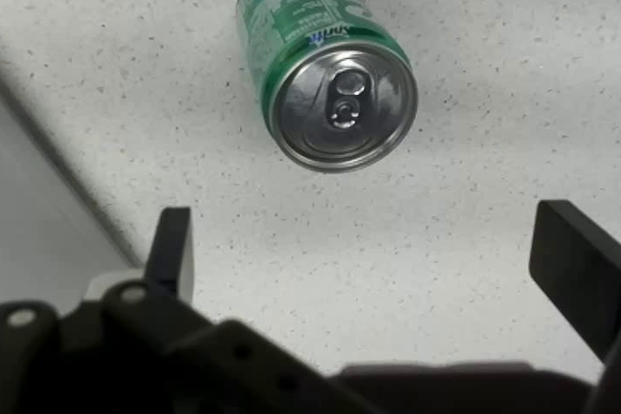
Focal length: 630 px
1. Across, is the lid near 347,98 bigger than 2.5cm?
Yes
